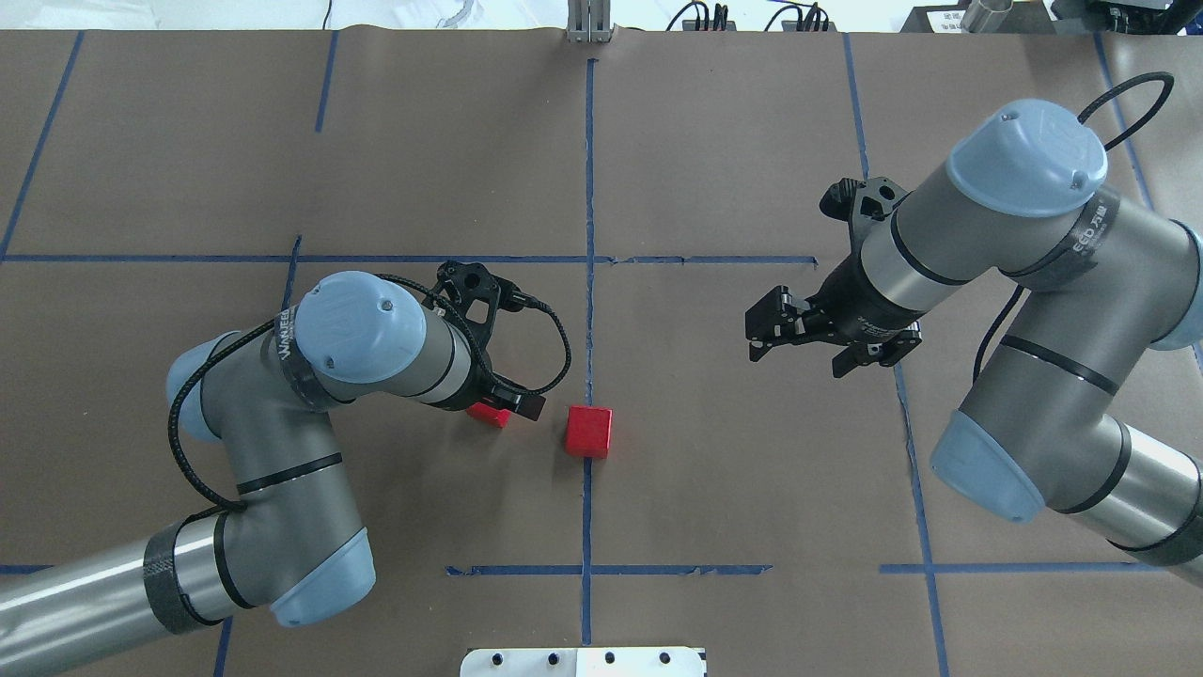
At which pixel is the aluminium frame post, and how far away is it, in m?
(586, 21), 0.993 m
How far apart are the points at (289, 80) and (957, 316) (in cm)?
101.8
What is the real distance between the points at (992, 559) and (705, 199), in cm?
57.3
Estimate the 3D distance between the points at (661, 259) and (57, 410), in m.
0.789
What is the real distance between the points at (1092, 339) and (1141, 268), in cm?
5.1
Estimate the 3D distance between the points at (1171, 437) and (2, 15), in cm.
194.1
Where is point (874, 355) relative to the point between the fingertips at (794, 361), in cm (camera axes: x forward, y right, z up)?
-3.8, 6.6, 0.7
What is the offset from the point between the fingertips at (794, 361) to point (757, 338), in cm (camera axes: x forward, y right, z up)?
-6.1, -5.2, 2.4
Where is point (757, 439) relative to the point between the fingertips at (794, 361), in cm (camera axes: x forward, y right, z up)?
14.6, -0.4, -10.2
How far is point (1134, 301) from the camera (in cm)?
40.9
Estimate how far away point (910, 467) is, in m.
0.798
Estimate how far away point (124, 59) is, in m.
1.016
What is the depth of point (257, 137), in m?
0.969
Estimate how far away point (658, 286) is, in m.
0.885
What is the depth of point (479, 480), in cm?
79.3
